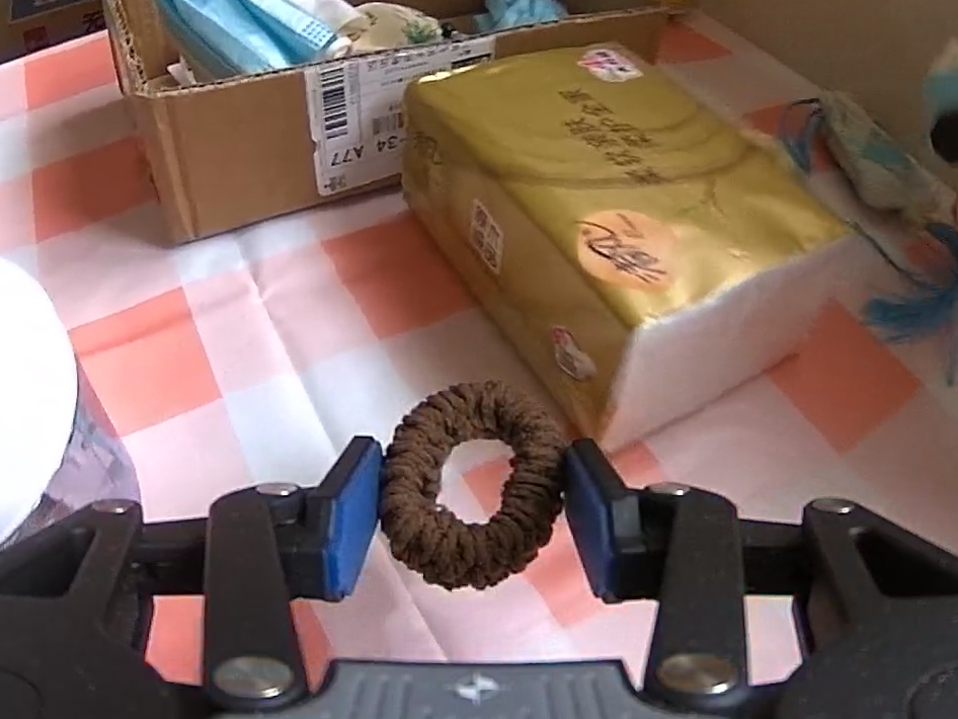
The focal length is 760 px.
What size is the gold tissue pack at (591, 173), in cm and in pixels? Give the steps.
Actual span ~ 14.2 cm
Edges: (502, 59), (751, 377)
Span in pixels = sqrt((751 - 502)**2 + (377 - 59)**2) = 404 px
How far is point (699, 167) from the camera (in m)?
0.23
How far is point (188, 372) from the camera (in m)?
0.24
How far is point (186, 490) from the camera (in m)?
0.21
